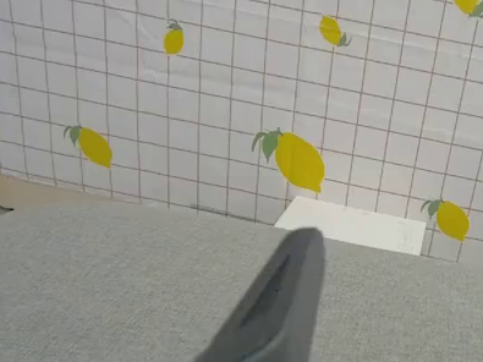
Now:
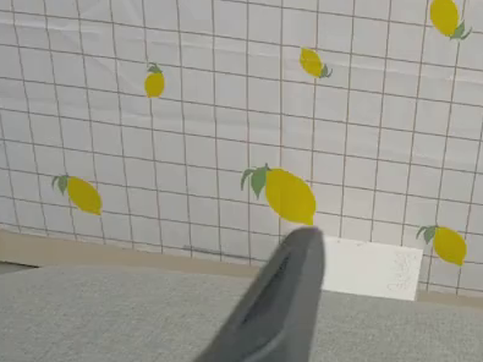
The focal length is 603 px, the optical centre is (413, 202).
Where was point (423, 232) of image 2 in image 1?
[428, 206]
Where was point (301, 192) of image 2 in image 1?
[311, 158]
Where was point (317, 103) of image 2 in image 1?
[333, 71]
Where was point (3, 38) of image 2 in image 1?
out of view
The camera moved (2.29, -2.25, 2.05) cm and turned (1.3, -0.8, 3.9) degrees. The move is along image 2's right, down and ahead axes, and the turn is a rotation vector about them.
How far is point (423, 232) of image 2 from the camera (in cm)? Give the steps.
In image 1: (428, 206)
Lens distortion: small
Corrected for the turn = (428, 206) rotated by (-1.3, 0.8, -3.9) degrees = (437, 218)
Shift in x = 437 - 423 = 14 px
Pixels from centre = 437 - 413 = 24 px
Depth = (focal length * move right - pixels from centre * move ahead) / shift = (603 * 2.29 - 24 * 2.05) / 14 = (1380.87 - 49.2) / 14 = 1331.67 / 14 = 95.1 cm
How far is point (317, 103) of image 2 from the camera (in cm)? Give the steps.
In image 1: (333, 71)
Lens distortion: small
Corrected for the turn = (333, 71) rotated by (-1.3, 0.8, -3.9) degrees = (334, 91)
Shift in x = 334 - 317 = 17 px
Pixels from centre = 334 - 413 = -79 px
Depth = (focal length * move right - pixels from centre * move ahead) / shift = (603 * 2.29 - (-79) * 2.05) / 17 = (1380.87 - (-161.95)) / 17 = 1542.82 / 17 = 90.8 cm
